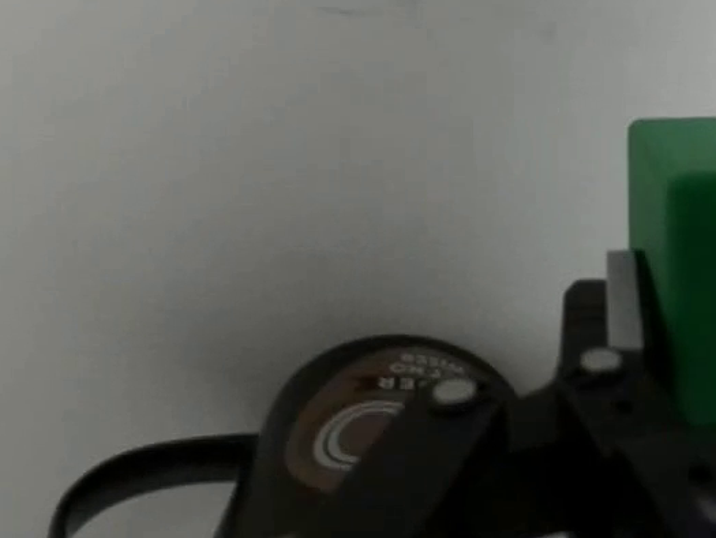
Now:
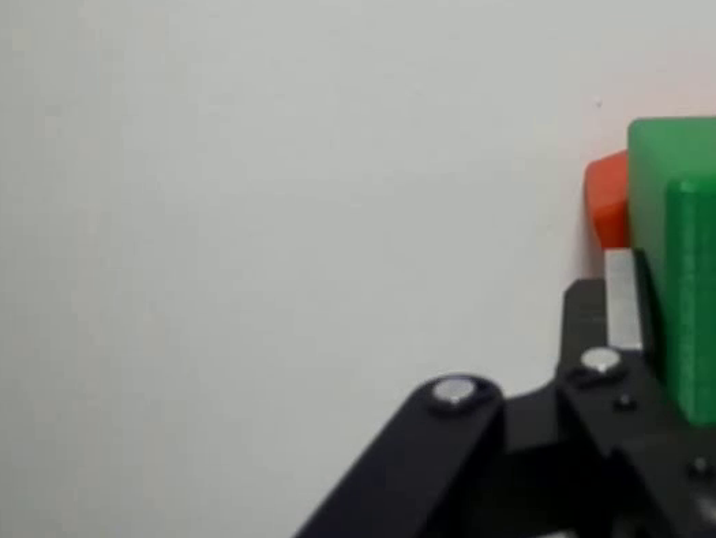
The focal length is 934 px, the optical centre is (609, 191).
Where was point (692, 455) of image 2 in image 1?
on the gripper
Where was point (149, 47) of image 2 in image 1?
out of view
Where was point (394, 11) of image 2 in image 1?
out of view
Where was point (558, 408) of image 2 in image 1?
on the gripper
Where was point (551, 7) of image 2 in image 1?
out of view
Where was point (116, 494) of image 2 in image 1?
out of view
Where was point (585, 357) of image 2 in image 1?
on the gripper
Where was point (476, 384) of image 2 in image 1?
on the gripper
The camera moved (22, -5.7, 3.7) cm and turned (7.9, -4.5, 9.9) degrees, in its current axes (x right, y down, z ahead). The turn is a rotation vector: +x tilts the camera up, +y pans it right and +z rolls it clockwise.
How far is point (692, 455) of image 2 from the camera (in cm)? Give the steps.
In image 1: it moves with the camera, so can't triangulate
Depth by eye ≈ 9.8 cm
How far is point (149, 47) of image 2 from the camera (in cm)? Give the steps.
In image 1: out of view, so can't triangulate
Depth by eye ≈ 21.9 cm
